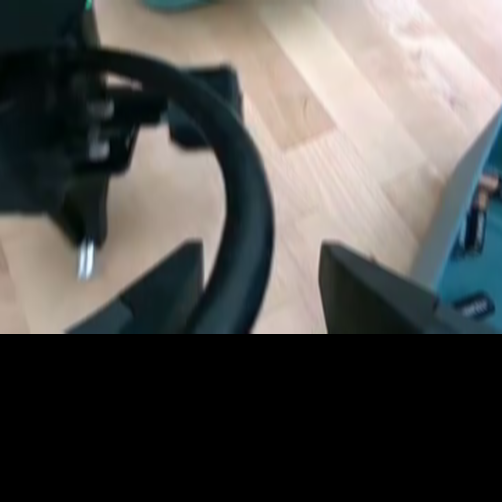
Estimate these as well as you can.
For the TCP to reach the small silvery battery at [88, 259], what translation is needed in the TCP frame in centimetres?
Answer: Left 8.9 cm, down 8.3 cm, forward 13.7 cm
